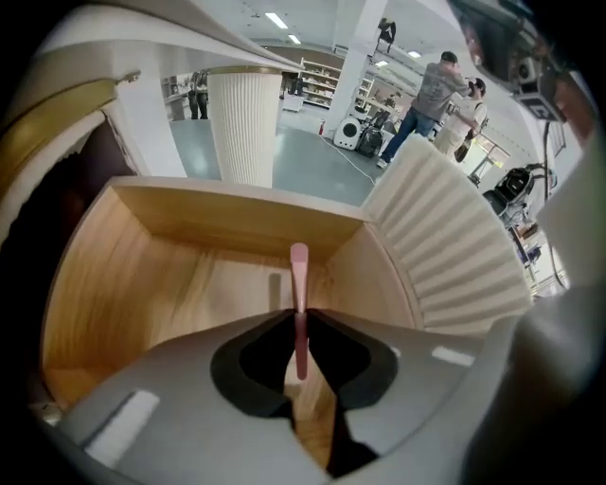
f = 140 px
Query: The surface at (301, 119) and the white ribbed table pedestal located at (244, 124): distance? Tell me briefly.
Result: Around 12.7 feet.
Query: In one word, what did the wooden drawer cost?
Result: Unknown
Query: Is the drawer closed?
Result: No, it's open.
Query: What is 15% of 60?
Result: It's 9.
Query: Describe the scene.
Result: A gripper with black fingertips holds a thin pink stick over an open, light wooden drawer. White ribbed furniture surfaces are nearby. Behind them is a bright room with a grey-green floor, shelves and people standing around.
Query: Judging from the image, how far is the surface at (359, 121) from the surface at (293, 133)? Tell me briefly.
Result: About 3.2 feet.
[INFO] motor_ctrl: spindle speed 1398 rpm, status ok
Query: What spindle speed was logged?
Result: The logged spindle speed was 1398 rpm.
